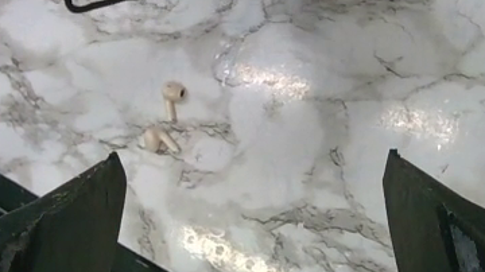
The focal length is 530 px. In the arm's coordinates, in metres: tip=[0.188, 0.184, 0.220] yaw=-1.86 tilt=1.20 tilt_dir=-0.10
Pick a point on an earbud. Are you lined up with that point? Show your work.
Earbud: at (173, 90)
Spot straight below the gripper: (406, 218)
Error right in the picture ≈ -0.170 m
Error up in the picture ≈ 0.104 m
Picture right, in the arm's axes = (cos(yaw), sin(yaw)) = (cos(-1.86), sin(-1.86)) = (-0.285, -0.958)
Picture up, in the arm's axes = (-sin(yaw), cos(yaw)) = (0.958, -0.285)
Move = error right × picture right + error up × picture up = -0.170 × (-0.285, -0.958) + 0.104 × (0.958, -0.285) = (0.148, 0.133) m
Target = tip + move = (0.188, 0.184) + (0.148, 0.133) = (0.336, 0.317) m
Length of the move = √(0.148² + 0.133²) = 0.199 m
Lined up (within 0.02 m)? 0.199 ≥ 0.02, so no
